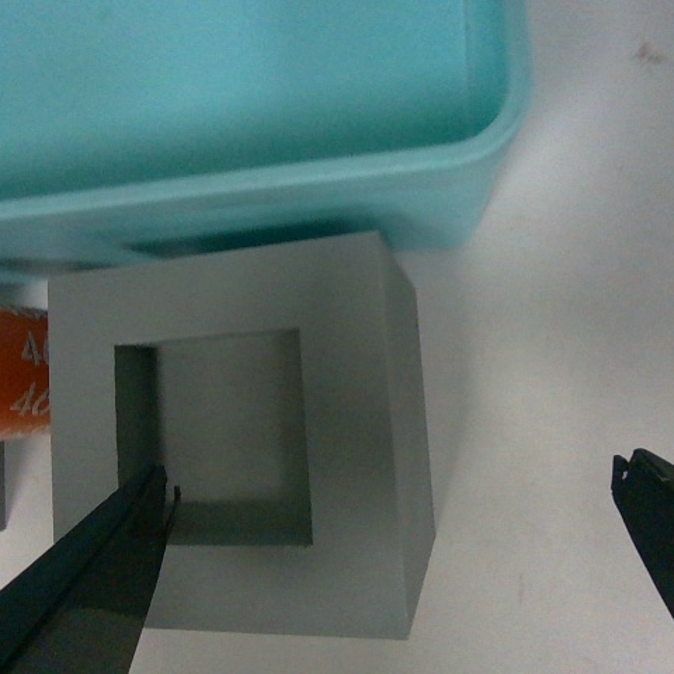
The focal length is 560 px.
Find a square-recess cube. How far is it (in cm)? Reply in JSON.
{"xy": [257, 371], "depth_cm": 15.2}
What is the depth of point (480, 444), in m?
0.200
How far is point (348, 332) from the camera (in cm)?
13.1
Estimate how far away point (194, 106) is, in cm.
23.3
